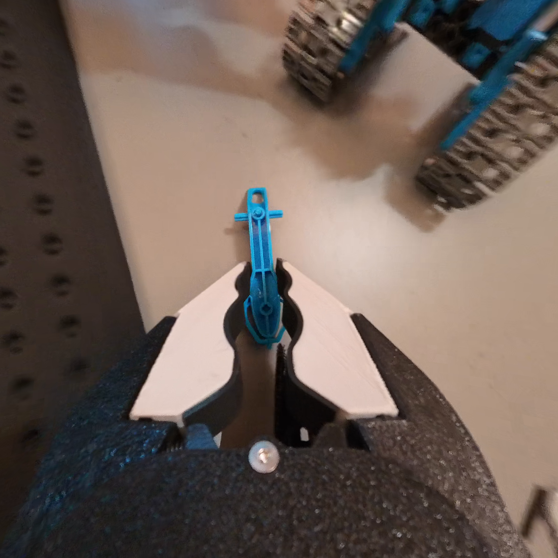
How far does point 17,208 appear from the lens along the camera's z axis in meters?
0.125

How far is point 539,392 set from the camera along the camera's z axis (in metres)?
0.174

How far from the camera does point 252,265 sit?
0.144 m

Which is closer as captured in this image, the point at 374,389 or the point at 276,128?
the point at 374,389

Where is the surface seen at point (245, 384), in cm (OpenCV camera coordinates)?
(-1.9, 6.0, 14.4)

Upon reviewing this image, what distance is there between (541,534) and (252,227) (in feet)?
0.812

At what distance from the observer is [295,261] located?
16.5 cm

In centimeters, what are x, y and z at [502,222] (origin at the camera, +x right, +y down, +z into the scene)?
(16.0, -4.0, 19.7)

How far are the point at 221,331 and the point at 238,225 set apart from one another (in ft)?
0.306

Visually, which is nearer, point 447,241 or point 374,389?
point 374,389

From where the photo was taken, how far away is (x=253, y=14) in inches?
7.86

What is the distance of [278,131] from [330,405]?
0.178 m

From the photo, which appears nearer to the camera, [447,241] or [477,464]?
[477,464]

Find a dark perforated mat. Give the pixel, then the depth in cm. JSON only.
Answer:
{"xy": [17, 215], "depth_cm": 12.4}

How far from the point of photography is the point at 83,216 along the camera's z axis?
5.22 inches

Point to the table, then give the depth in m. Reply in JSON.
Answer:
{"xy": [393, 316], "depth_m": 0.169}

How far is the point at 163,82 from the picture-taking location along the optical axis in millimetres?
176

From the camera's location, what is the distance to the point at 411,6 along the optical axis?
146 millimetres

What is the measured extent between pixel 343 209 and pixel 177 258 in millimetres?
112
